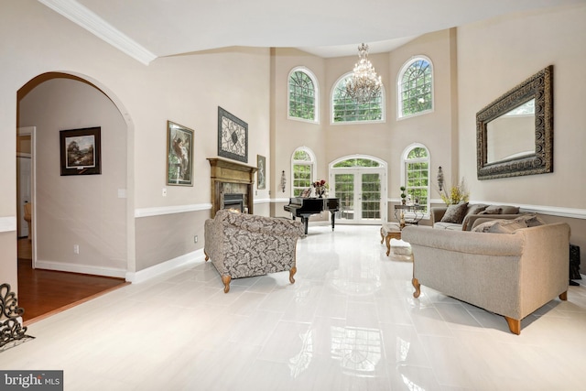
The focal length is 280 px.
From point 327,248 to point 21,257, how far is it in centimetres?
516

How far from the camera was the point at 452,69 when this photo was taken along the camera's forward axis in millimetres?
7430

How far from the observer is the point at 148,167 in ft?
11.9

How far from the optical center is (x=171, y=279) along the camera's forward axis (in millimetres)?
3500

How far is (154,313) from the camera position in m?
2.53

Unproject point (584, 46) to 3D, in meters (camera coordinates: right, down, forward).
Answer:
(3.37, -1.73, 3.22)

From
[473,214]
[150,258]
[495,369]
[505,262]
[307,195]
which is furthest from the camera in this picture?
[307,195]

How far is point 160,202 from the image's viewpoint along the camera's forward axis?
3.85m

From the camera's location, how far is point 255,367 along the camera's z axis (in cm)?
174

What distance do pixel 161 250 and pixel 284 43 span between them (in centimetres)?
310

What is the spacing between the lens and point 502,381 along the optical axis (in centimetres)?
162

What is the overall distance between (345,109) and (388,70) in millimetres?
1774

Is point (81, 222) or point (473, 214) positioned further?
point (473, 214)

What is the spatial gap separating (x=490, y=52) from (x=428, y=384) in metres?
6.19

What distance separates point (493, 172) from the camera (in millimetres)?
5176

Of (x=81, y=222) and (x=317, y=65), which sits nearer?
(x=81, y=222)

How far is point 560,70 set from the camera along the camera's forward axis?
140 inches

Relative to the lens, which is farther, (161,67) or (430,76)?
(430,76)

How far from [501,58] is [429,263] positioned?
454 cm

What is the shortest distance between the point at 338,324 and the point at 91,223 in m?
3.40

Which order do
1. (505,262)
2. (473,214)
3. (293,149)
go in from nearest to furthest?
(505,262) < (473,214) < (293,149)

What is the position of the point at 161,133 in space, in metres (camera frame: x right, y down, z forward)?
(-1.81, -0.86, 3.84)

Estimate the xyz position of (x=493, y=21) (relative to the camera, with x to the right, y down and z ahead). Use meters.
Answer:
(3.76, -3.27, 5.23)
